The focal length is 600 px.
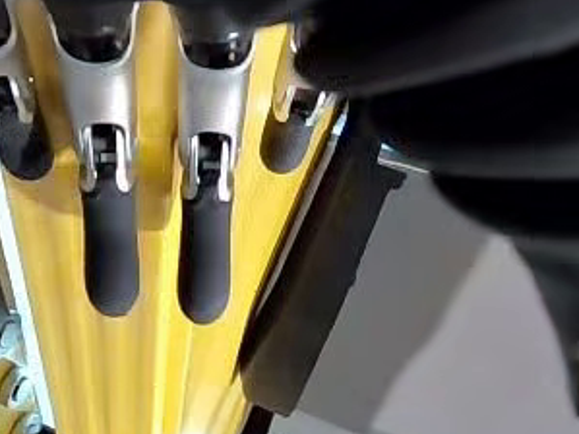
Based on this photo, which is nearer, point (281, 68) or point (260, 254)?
point (281, 68)

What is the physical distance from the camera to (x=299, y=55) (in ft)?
0.278

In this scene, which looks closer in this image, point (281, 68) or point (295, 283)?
point (281, 68)

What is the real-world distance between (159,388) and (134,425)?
22 millimetres

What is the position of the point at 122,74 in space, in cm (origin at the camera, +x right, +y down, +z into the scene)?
(-3.0, -2.5, 10.7)

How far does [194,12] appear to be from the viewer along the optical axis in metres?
0.090

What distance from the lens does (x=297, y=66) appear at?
0.088m

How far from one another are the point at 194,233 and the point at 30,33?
5.4 cm

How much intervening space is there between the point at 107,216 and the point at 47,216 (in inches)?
0.90

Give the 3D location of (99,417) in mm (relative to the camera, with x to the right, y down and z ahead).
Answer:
(-66, 70, 199)

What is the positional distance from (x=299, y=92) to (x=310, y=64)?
6.4 centimetres

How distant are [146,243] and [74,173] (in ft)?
0.077

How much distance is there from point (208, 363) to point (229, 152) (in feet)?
0.610

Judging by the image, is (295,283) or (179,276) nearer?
(179,276)

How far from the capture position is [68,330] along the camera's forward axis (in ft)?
0.549

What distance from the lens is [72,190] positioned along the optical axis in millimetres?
131

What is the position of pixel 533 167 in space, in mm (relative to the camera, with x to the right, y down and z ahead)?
(23, -5, 66)

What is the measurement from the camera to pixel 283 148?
161 mm

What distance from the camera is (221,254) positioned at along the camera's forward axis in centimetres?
14.4

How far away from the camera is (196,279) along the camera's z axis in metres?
0.144

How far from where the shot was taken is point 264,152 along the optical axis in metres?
0.165
